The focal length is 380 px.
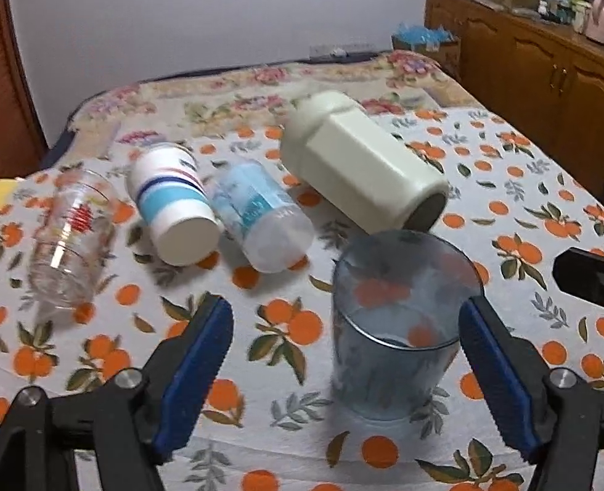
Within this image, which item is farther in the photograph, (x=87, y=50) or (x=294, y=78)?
(x=87, y=50)

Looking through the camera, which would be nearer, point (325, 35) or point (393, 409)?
point (393, 409)

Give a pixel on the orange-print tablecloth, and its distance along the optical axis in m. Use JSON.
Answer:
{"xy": [288, 446], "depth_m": 0.199}

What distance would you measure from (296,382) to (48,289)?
7.80 inches

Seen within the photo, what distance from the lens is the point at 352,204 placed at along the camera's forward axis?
289mm

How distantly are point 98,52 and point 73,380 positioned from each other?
2.209 meters

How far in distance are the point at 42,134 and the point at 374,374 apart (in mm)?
1429

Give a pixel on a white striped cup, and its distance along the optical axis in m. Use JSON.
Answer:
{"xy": [171, 203], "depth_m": 0.271}

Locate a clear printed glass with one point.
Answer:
[69,240]

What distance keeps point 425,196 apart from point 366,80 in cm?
116.1

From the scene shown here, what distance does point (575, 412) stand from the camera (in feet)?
0.193

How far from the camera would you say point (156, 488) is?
0.179 feet

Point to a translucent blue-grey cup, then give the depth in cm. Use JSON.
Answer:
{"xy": [400, 323], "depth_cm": 14.7}

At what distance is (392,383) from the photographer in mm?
162

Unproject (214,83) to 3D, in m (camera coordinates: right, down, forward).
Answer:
(-0.332, -0.578, 1.270)

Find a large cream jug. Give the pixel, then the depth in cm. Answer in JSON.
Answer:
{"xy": [366, 169], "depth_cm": 27.4}

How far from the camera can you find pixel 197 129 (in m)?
1.025

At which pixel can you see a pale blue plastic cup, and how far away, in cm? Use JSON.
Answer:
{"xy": [261, 218], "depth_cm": 26.1}

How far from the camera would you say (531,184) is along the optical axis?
1.188ft

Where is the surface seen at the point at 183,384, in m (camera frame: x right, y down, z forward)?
(-0.029, 0.034, 0.084)

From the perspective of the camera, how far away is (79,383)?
0.729ft

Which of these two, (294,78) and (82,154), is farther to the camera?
(294,78)

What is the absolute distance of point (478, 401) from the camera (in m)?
0.209
